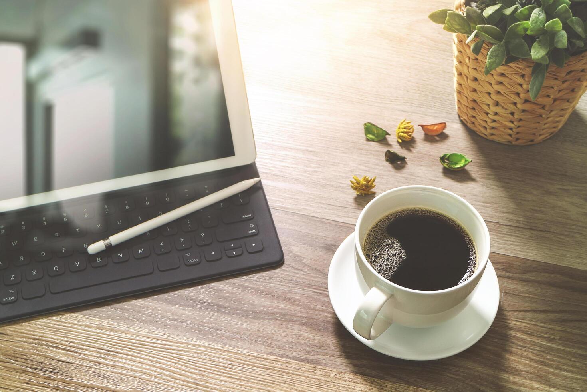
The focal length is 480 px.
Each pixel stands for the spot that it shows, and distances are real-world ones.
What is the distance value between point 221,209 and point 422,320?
0.28m

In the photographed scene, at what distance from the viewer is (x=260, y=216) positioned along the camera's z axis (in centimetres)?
61

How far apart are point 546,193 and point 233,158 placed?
0.42 m

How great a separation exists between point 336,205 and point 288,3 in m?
0.46

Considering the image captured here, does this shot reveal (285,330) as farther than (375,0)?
No

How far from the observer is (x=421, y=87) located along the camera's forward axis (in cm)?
77

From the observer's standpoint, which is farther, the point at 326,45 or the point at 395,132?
the point at 326,45

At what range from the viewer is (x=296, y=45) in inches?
32.7

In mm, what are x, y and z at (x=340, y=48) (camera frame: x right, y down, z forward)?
(81, -253, 824)

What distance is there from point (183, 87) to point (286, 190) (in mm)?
187

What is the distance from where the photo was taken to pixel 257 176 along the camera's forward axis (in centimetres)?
65

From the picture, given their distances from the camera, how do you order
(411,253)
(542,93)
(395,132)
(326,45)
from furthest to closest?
1. (326,45)
2. (395,132)
3. (542,93)
4. (411,253)

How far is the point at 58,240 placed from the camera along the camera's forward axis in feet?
1.88

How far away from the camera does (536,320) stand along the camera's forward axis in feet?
1.71

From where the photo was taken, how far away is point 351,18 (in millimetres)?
875

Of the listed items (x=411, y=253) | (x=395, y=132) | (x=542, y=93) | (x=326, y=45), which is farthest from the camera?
(x=326, y=45)

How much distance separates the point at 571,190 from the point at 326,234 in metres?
0.33

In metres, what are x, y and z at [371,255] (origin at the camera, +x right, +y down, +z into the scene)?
(0.08, 0.06, 0.49)

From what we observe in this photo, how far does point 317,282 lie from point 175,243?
0.18 m

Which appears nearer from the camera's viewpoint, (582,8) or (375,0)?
(582,8)

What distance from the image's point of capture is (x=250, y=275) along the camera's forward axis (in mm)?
565

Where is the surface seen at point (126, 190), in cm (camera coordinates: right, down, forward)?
(-21, -1, 62)

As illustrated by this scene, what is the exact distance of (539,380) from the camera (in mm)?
481
